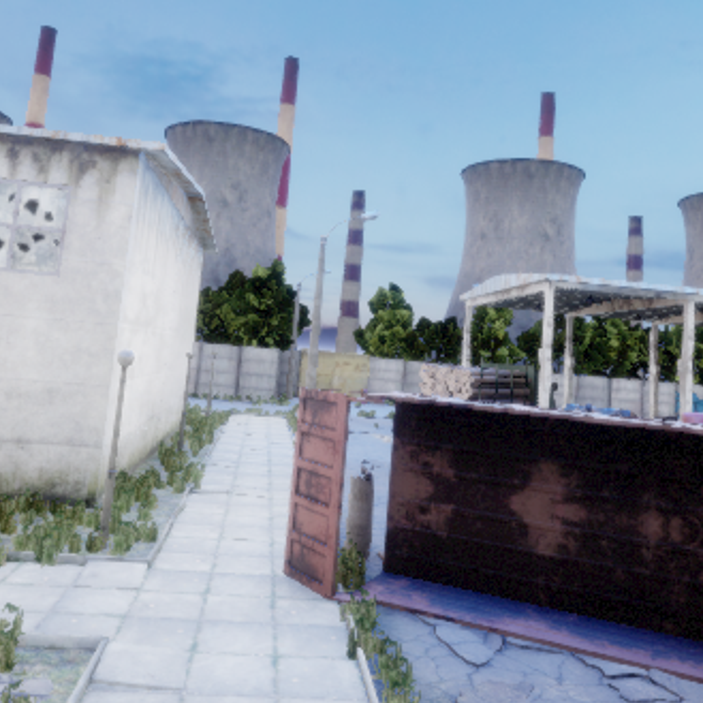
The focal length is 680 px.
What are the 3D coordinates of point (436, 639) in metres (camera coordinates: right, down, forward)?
(1.14, 3.84, 9.92)

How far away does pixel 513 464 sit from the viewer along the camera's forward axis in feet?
37.7

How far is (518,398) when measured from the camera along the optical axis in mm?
36478

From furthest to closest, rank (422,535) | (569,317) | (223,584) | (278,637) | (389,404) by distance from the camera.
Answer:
(389,404), (569,317), (422,535), (223,584), (278,637)

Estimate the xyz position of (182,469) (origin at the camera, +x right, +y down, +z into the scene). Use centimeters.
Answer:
(-486, 324, 2011)

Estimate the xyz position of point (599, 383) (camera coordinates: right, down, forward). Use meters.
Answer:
(21.40, 2.43, 60.55)

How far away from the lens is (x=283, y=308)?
180 ft

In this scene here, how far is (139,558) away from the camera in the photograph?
38.3 ft

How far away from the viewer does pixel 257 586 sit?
1134 centimetres

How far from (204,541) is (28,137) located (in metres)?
9.62

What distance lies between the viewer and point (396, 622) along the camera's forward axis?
1039cm

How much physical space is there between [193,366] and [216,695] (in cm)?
4118

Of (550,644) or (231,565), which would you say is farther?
(231,565)

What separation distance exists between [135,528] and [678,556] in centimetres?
905

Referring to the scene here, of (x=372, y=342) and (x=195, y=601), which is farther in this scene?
(x=372, y=342)

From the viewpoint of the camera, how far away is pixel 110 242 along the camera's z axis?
49.8 feet

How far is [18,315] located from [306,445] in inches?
307

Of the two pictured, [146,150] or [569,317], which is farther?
[569,317]

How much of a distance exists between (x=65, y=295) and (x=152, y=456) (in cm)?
867

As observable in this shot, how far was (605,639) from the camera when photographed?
10.1 metres

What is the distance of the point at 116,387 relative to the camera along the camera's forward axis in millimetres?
15912

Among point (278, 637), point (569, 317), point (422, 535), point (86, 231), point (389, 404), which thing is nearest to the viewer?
point (278, 637)

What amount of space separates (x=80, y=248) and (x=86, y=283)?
2.59 feet
